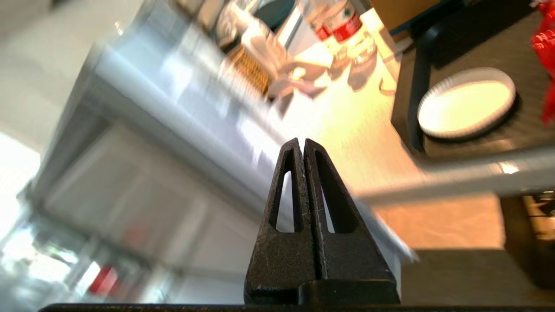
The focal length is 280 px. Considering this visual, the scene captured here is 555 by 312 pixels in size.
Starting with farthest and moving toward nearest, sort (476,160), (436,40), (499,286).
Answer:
(499,286) > (436,40) > (476,160)

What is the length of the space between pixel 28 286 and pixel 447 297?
1.219 metres

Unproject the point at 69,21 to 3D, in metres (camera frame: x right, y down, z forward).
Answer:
(-0.884, -0.567, 1.191)

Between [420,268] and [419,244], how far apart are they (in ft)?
0.352

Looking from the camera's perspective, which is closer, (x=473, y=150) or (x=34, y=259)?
(x=473, y=150)

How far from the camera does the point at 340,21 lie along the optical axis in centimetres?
53.9

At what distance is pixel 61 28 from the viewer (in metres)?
1.169

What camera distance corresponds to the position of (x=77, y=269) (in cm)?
61.7

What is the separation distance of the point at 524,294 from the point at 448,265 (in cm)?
22.9

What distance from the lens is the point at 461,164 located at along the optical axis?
0.316m

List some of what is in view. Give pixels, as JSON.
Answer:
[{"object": "white plate", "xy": [466, 106]}, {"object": "open fridge door", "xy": [182, 108]}]

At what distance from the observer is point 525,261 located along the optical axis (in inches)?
30.80

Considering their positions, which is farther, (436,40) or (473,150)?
(436,40)

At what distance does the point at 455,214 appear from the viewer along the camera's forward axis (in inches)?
46.17

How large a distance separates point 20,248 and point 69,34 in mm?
1004

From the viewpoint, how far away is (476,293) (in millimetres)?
951

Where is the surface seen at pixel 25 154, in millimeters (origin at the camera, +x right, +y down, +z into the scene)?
(-512, -2, 569)

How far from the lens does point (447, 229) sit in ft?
3.781
